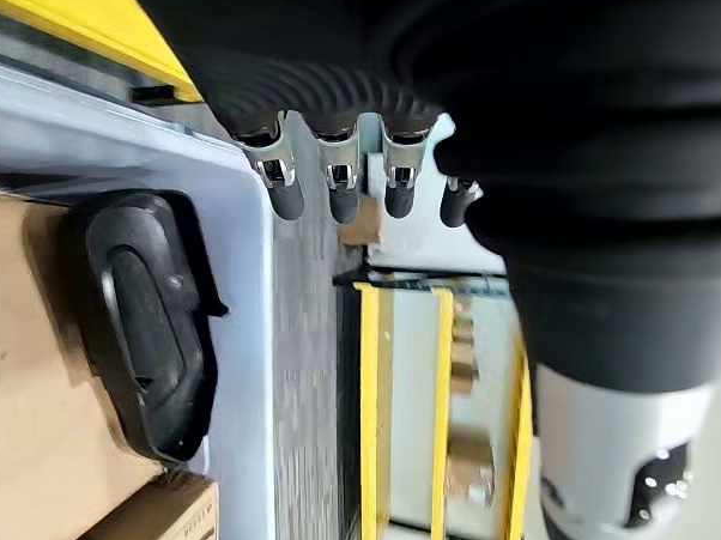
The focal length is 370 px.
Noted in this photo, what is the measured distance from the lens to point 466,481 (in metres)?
1.179

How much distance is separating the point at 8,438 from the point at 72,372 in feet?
0.169

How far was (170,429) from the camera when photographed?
33.0 centimetres

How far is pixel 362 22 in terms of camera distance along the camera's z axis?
6.7cm

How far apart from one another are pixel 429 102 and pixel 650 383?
0.210 feet

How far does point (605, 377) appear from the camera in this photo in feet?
0.209

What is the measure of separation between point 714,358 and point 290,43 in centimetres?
9.5

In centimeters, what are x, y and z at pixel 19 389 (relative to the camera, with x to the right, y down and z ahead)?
(-22.1, 7.8, 24.0)

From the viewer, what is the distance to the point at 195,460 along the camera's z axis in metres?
0.387

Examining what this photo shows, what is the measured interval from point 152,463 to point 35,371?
142 mm

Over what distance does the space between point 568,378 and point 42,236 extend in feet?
1.020

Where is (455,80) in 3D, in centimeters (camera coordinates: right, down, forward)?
(1.6, -3.1, 6.5)

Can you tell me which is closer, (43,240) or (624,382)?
(624,382)

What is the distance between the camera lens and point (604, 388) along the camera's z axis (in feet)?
0.212

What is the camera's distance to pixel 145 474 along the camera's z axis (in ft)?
1.075

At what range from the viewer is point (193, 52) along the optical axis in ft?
0.280

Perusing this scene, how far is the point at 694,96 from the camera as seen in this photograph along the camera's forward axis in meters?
0.050

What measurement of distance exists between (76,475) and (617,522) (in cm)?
34.8

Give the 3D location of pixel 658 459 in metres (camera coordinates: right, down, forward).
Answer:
(0.054, 0.034, 0.065)

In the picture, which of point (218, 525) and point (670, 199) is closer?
point (670, 199)

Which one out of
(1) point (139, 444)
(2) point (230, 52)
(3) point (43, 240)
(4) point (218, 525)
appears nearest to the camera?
(2) point (230, 52)

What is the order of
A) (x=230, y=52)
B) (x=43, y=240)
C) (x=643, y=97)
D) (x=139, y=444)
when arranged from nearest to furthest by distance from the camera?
(x=643, y=97) → (x=230, y=52) → (x=43, y=240) → (x=139, y=444)

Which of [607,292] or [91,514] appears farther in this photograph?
[91,514]
